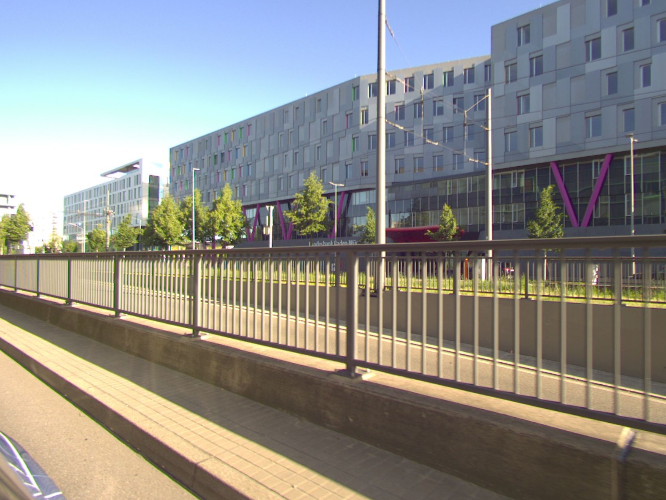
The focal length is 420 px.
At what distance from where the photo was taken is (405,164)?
58214mm

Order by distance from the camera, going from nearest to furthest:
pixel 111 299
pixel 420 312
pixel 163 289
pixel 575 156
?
pixel 163 289
pixel 111 299
pixel 420 312
pixel 575 156

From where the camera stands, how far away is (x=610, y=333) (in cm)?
851

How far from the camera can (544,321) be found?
373 inches

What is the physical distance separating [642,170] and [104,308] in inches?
1796

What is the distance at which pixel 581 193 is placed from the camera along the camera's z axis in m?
41.3

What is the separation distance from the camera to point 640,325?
8.17 meters

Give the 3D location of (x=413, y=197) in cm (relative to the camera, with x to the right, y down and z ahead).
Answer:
(1078, -688, 5559)

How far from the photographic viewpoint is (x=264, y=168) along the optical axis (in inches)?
3038

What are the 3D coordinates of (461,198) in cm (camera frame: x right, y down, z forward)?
(1571, -617, 5079)

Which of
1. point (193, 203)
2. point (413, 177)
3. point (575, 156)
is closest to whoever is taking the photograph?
point (575, 156)

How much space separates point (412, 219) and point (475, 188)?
1069 centimetres

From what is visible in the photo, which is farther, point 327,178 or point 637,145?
point 327,178

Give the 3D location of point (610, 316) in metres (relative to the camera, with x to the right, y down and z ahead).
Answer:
(5.78, 1.35, 8.51)

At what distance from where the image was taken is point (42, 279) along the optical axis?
9753 millimetres

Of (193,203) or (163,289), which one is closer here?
(163,289)

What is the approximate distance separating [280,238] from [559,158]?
48.1m

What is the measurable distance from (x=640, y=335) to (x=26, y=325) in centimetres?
1230

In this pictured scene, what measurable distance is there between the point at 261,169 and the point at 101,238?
2865 centimetres

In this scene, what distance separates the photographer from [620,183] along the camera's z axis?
128 ft

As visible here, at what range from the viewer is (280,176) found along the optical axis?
243ft

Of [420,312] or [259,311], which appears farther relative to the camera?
[259,311]

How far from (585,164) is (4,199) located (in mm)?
54162
